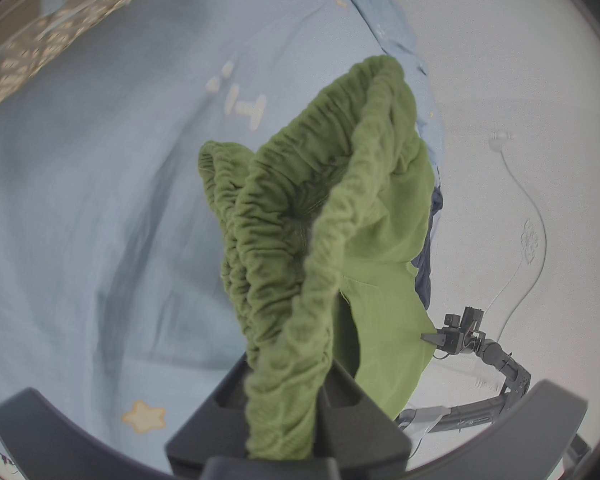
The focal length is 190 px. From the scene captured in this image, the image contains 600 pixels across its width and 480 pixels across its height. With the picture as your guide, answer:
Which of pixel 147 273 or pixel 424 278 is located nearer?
pixel 147 273

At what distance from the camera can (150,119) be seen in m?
0.070

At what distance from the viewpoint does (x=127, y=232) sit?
7.2 centimetres

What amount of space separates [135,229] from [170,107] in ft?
0.233

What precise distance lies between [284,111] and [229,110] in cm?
5.2

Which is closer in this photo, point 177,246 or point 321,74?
point 177,246

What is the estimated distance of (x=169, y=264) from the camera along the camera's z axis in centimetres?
9.0

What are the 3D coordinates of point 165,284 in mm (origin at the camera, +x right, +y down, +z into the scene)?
(-77, 26, 90)

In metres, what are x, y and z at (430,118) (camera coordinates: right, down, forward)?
(0.494, -0.450, 0.541)

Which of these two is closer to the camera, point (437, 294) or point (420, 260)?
point (420, 260)

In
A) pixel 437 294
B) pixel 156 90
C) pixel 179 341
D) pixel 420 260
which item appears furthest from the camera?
pixel 437 294

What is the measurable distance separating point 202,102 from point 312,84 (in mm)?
126

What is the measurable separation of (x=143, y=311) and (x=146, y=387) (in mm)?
59

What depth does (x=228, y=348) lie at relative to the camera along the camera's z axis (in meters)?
0.123

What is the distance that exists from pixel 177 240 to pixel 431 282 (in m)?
1.087

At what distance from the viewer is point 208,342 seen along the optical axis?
0.111 metres

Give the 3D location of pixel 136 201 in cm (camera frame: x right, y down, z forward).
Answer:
(-8.3, -2.0, 7.3)

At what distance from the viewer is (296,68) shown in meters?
0.141

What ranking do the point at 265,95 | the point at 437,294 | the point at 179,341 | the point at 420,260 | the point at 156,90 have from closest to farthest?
1. the point at 156,90
2. the point at 179,341
3. the point at 265,95
4. the point at 420,260
5. the point at 437,294

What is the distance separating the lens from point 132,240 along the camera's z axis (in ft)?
0.244

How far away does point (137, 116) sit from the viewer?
0.212 feet

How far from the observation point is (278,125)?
5.31 inches

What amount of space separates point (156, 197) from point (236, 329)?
0.106 meters
